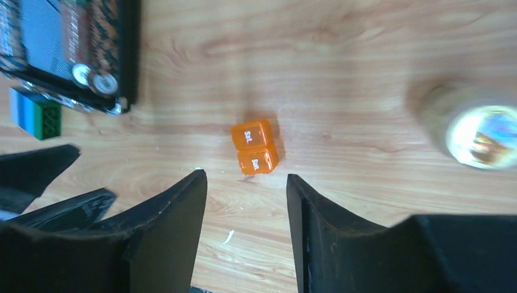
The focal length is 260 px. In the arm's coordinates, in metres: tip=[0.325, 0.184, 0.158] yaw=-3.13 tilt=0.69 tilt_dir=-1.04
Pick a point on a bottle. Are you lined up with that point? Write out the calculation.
Bottle: at (467, 113)
Going straight down, the gripper lands at: (304, 125)
Offset right in the picture ≈ 0.115 m
Offset up in the picture ≈ 0.034 m
Picture right, in the arm's axes = (cos(yaw), sin(yaw)) = (cos(-3.13), sin(-3.13)) = (-1.000, -0.012)
Picture up, in the arm's axes = (-sin(yaw), cos(yaw)) = (0.012, -1.000)
Move = offset right × picture right + offset up × picture up = 0.115 × (-1.000, -0.012) + 0.034 × (0.012, -1.000) = (-0.115, -0.035) m
Target = tip + move = (0.325, 0.184) + (-0.115, -0.035) = (0.210, 0.149) m
Length of the move = √((-0.115)² + (-0.035)²) = 0.120 m
Lined up (within 0.02 m)? 0.120 ≥ 0.02, so no
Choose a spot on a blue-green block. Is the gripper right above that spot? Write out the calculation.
Blue-green block: at (35, 111)
Going straight down, the gripper lands at: (304, 125)
Offset right in the picture ≈ -0.426 m
Offset up in the picture ≈ -0.003 m
Picture right, in the arm's axes = (cos(yaw), sin(yaw)) = (cos(-3.13), sin(-3.13)) = (-1.000, -0.012)
Picture up, in the arm's axes = (-sin(yaw), cos(yaw)) = (0.012, -1.000)
Move = offset right × picture right + offset up × picture up = -0.426 × (-1.000, -0.012) + (-0.003) × (0.012, -1.000) = (0.426, 0.008) m
Target = tip + move = (0.325, 0.184) + (0.426, 0.008) = (0.751, 0.192) m
Length of the move = √(0.426² + 0.008²) = 0.426 m
Lined up (within 0.02 m)? 0.426 ≥ 0.02, so no
